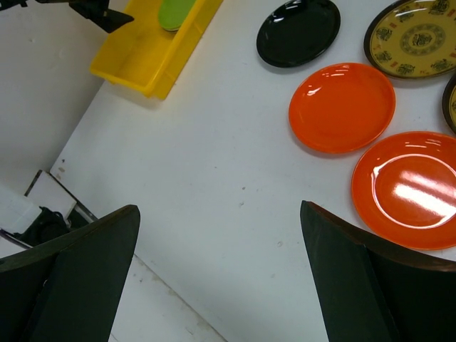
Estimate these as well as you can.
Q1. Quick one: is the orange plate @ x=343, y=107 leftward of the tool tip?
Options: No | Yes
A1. No

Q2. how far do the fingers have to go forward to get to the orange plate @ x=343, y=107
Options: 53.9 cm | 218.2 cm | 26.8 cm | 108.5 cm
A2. 26.8 cm

